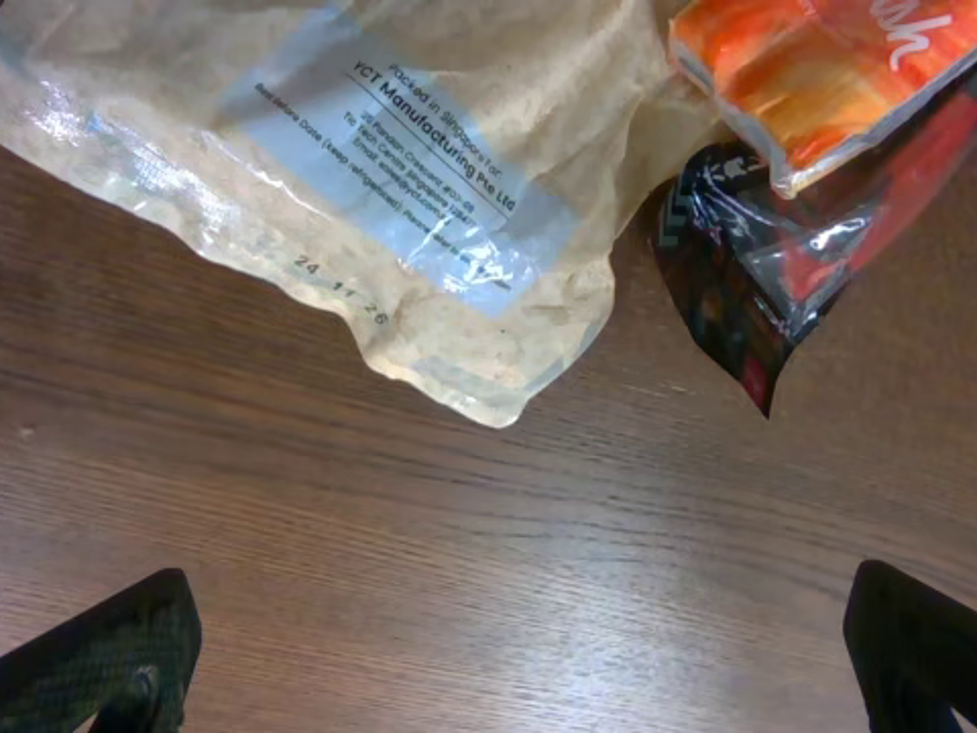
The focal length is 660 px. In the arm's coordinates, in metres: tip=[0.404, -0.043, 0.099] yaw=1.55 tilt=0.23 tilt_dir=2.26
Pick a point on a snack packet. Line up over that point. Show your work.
Snack packet: pixel (399, 153)
Where the gripper would land: (465, 389)
Error right in the picture ≈ -0.014 m
Error up in the picture ≈ 0.062 m
Picture right, in the arm's axes = (cos(yaw), sin(yaw)) = (cos(1.55), sin(1.55)) = (0.021, 1.000)
Picture up, in the arm's axes = (-sin(yaw), cos(yaw)) = (-1.000, 0.021)
Move = error right × picture right + error up × picture up = -0.014 × (0.021, 1.000) + 0.062 × (-1.000, 0.021) = (-0.062, -0.013) m
New position = tip + move = (0.404, -0.043) + (-0.062, -0.013) = (0.342, -0.056) m
Distance to move = √((-0.062)² + (-0.013)²) = 0.063 m
Lined up before the move (within 0.02 m)? 0.063 ≥ 0.02, so no
